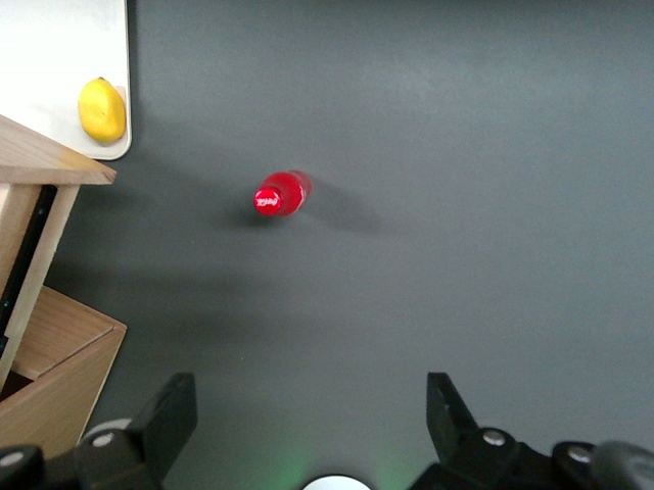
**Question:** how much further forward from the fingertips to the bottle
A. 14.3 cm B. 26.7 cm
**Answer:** B. 26.7 cm

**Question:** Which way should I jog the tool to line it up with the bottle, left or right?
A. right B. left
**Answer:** B. left

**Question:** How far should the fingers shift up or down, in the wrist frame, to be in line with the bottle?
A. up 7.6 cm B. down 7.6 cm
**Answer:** A. up 7.6 cm

